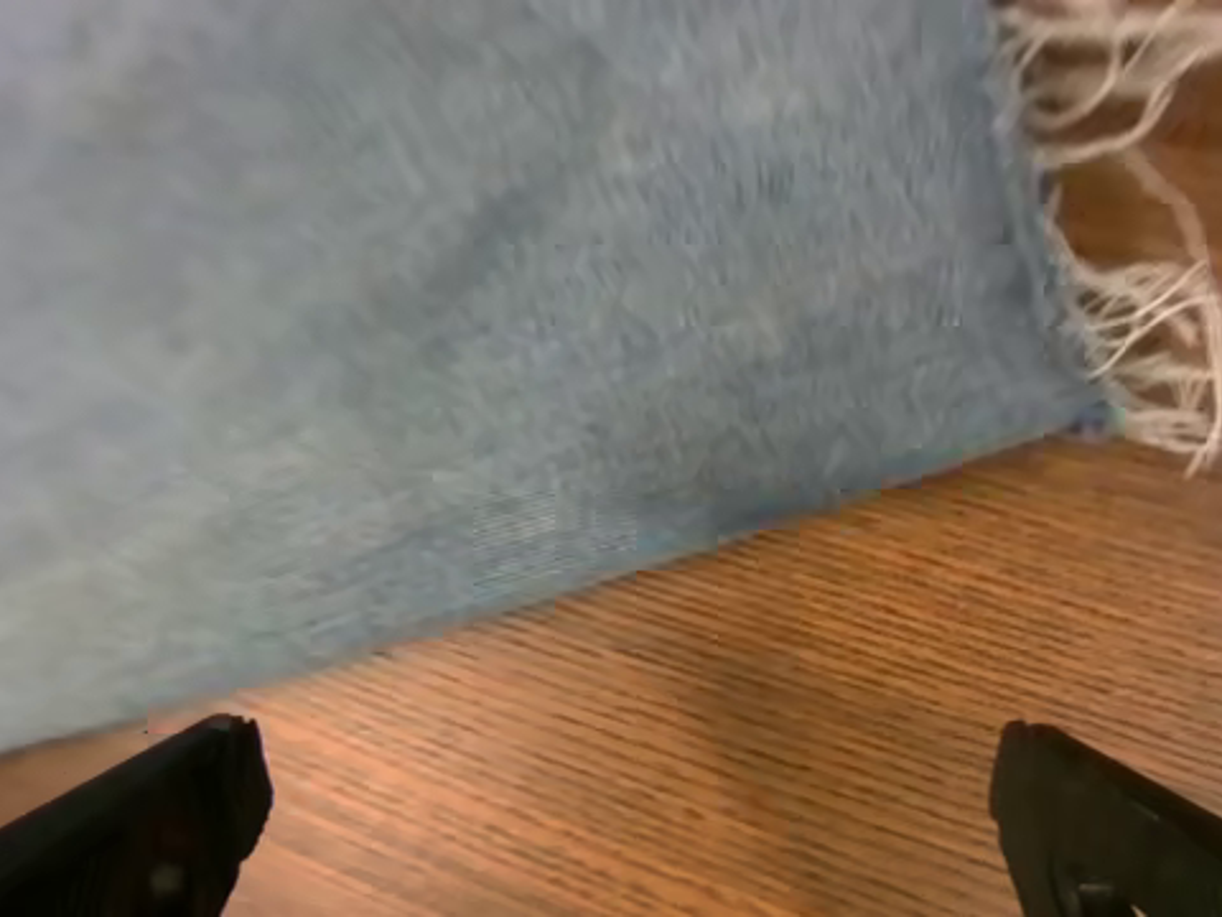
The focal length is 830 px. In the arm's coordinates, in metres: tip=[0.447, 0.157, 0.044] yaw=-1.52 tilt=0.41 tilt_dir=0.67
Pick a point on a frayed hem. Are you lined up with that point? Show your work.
Frayed hem: pixel (1108, 281)
Going straight down, the gripper lands at: (703, 623)
Gap right in the picture ≈ 0.061 m
Gap up in the picture ≈ 0.058 m
Picture right, in the arm's axes = (cos(yaw), sin(yaw)) = (cos(-1.52), sin(-1.52)) = (0.051, -0.999)
Picture up, in the arm's axes = (-sin(yaw), cos(yaw)) = (0.999, 0.051)
Move = gap right × picture right + gap up × picture up = 0.061 × (0.051, -0.999) + 0.058 × (0.999, 0.051) = (0.061, -0.058) m
Goal = tip + move = (0.447, 0.157) + (0.061, -0.058) = (0.508, 0.099) m
Length of the move = √(0.061² + (-0.058)²) = 0.084 m
Lined up (within 0.02 m)? 0.084 ≥ 0.02, so no
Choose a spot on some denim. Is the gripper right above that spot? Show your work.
Denim: pixel (385, 304)
Going straight down, the gripper lands at: (703, 623)
Gap right in the picture ≈ -0.061 m
Gap up in the picture ≈ 0.056 m
Picture right, in the arm's axes = (cos(yaw), sin(yaw)) = (cos(-1.52), sin(-1.52)) = (0.051, -0.999)
Picture up, in the arm's axes = (-sin(yaw), cos(yaw)) = (0.999, 0.051)
Move = gap right × picture right + gap up × picture up = -0.061 × (0.051, -0.999) + 0.056 × (0.999, 0.051) = (0.053, 0.064) m
Goal = tip + move = (0.447, 0.157) + (0.053, 0.064) = (0.500, 0.221) m
Length of the move = √(0.053² + 0.064²) = 0.083 m
Lined up (within 0.02 m)? 0.083 ≥ 0.02, so no
